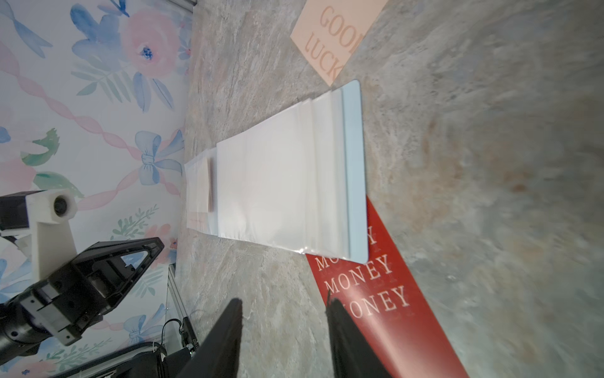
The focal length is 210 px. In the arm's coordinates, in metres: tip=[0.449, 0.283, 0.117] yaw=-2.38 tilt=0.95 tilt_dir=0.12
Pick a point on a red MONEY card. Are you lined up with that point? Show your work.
Red MONEY card: at (375, 294)
Going straight down, the gripper lands at: (389, 264)
Gap right in the picture: about -0.011 m
Gap up in the picture: about -0.025 m
Picture right, in the arm's axes = (cos(yaw), sin(yaw)) = (cos(-2.38), sin(-2.38)) = (-0.724, -0.690)
Picture up, in the arm's axes = (-sin(yaw), cos(yaw)) = (0.690, -0.724)
Move = gap right * picture right + gap up * picture up = -0.011 * (-0.724, -0.690) + (-0.025) * (0.690, -0.724) = (-0.009, 0.026) m
Goal = tip + move = (0.449, 0.283) + (-0.009, 0.026) = (0.440, 0.309) m
Length of the move = sqrt((-0.009)^2 + 0.026^2) = 0.028 m
Lined up (within 0.02 m)? 0.028 >= 0.02, so no
